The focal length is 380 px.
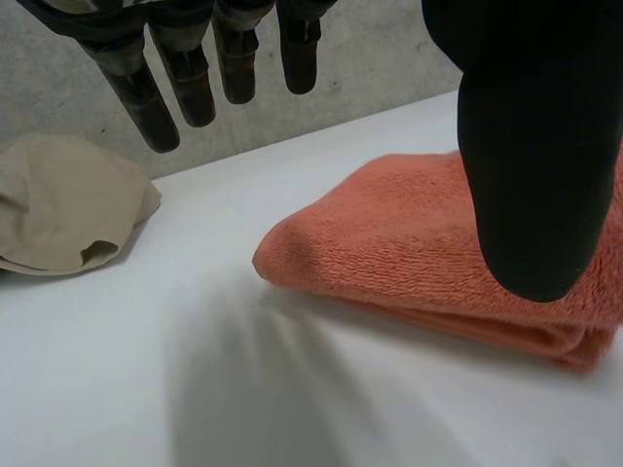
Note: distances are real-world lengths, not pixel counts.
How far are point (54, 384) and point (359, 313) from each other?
0.640 feet

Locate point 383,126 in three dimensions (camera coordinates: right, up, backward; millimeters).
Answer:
(123, 191, -664)

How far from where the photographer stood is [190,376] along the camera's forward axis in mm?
220

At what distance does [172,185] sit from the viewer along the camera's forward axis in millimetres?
603

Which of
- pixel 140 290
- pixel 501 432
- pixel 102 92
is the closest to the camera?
pixel 501 432

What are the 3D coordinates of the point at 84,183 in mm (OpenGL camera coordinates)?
(-272, 64, -453)

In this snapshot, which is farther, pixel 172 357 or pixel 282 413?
pixel 172 357

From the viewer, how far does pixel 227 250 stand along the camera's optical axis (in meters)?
0.351

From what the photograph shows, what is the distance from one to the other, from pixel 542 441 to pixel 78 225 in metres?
0.460

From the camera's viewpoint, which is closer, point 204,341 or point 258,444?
point 258,444

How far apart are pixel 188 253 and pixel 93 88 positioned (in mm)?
409

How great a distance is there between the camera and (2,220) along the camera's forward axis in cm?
40.8

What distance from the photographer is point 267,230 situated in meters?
0.373

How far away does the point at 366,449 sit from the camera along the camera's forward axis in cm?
16.2

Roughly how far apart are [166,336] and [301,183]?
10.64 inches

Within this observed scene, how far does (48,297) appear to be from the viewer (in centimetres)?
33.8

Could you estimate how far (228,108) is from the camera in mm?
682

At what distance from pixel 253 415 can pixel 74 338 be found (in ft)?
0.551

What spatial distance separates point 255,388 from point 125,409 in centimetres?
7.4

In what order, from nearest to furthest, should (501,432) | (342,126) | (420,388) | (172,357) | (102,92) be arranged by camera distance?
(501,432), (420,388), (172,357), (102,92), (342,126)

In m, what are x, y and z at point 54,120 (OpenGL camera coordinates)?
(-0.402, 0.182, -0.592)

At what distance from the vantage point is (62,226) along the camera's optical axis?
0.427 meters
